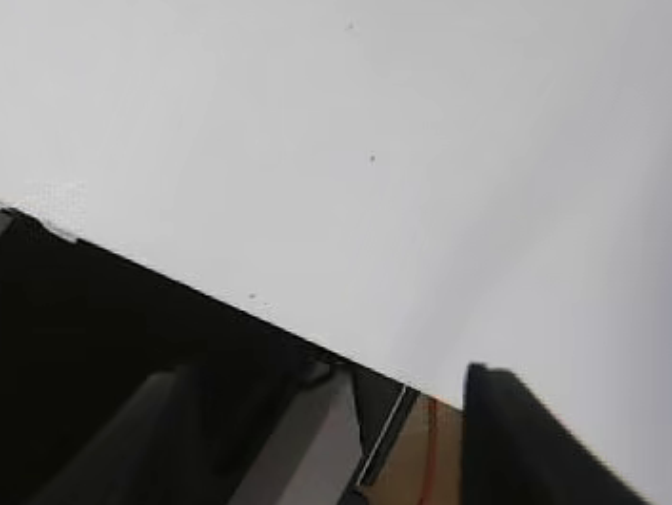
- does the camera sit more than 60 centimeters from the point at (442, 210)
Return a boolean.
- False
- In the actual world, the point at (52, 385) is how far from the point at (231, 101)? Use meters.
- It comes to 0.403 meters.
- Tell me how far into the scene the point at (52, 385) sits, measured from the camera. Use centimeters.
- Maybe 62.0 centimeters.
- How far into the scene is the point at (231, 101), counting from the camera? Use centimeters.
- About 27.3 centimeters.
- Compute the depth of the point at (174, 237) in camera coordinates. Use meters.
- The camera is 0.288 meters from the point at (174, 237).
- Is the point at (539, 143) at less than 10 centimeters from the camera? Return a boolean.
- False
